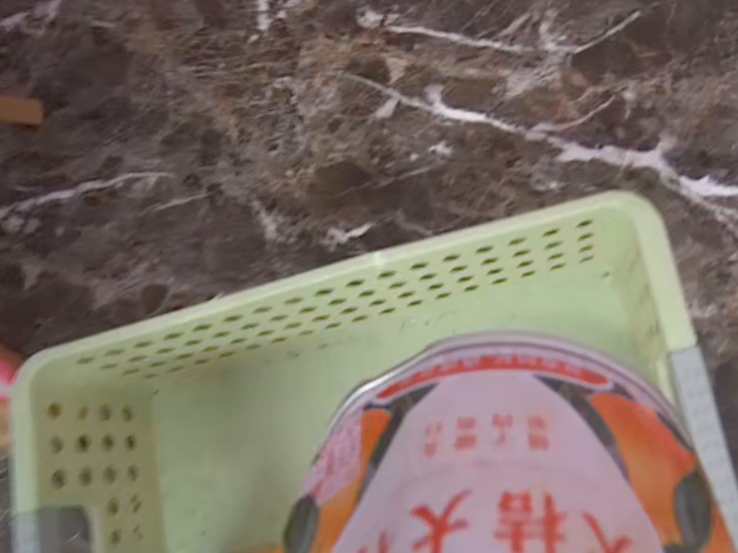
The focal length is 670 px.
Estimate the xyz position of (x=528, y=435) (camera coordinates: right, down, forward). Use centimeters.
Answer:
(1.9, 1.7, 7.6)

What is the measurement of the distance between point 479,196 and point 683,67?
0.129m

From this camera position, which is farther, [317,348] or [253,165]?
[253,165]

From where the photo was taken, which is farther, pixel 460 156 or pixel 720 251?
pixel 460 156

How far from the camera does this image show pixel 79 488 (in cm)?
34.3

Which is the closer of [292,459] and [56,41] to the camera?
[292,459]

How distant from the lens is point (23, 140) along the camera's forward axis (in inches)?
18.74

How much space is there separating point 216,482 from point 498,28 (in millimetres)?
286

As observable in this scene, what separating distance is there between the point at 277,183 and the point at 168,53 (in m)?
0.115

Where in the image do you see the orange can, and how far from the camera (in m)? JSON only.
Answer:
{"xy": [506, 539], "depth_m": 0.065}

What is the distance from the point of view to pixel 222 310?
0.312m

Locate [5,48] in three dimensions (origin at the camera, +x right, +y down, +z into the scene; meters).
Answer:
(-0.232, -0.138, 0.498)

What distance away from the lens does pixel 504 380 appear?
0.276ft

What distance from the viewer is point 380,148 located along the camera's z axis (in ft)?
1.298

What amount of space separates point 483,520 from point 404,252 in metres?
0.223

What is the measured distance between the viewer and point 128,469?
1.238 ft

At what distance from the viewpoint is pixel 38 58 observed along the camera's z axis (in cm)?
48.7

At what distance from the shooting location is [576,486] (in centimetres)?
7.0
